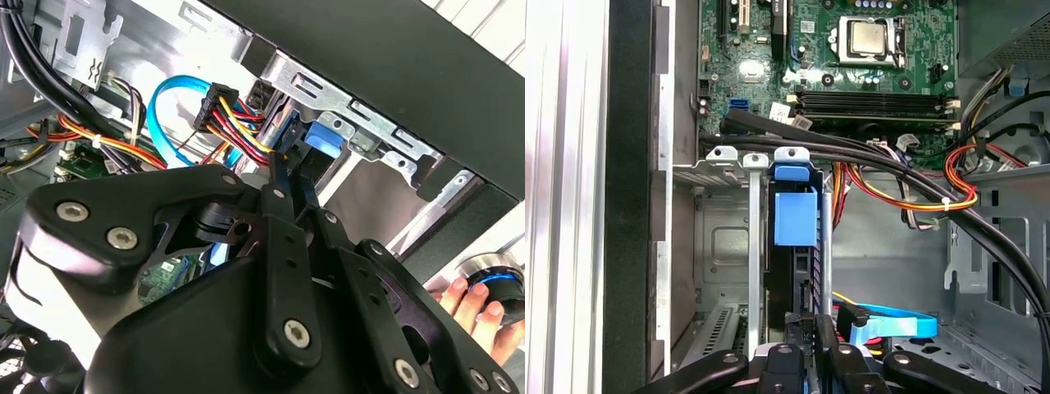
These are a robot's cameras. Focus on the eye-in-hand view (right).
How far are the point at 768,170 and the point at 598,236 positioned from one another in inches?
8.97

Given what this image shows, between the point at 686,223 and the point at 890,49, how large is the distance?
9.66 inches

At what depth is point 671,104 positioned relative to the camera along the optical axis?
0.149 metres

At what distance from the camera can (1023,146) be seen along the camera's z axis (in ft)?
1.064

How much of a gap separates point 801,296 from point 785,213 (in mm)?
43

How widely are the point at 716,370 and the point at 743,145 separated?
6.66 inches

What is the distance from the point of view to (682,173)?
0.190 metres

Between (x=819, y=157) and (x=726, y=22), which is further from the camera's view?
(x=726, y=22)

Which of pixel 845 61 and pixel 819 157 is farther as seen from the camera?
pixel 845 61

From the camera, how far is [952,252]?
26.5 centimetres

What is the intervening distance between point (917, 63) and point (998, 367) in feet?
0.859

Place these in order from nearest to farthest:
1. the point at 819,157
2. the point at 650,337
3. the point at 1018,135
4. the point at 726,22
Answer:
the point at 650,337
the point at 819,157
the point at 726,22
the point at 1018,135

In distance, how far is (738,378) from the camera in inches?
3.94

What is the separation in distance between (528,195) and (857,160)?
1.001 ft

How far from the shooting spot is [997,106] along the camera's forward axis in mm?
323

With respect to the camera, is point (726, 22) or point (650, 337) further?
point (726, 22)

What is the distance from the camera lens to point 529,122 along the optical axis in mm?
306

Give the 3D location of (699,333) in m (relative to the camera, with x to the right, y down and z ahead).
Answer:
(-0.064, 0.095, 0.233)

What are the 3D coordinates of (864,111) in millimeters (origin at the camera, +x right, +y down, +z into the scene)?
(72, -84, 304)

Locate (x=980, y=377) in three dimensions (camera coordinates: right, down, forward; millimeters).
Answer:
(126, 115, 209)

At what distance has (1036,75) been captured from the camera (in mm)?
317

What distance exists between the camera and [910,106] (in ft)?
0.991

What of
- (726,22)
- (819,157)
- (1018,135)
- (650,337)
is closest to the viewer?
(650,337)
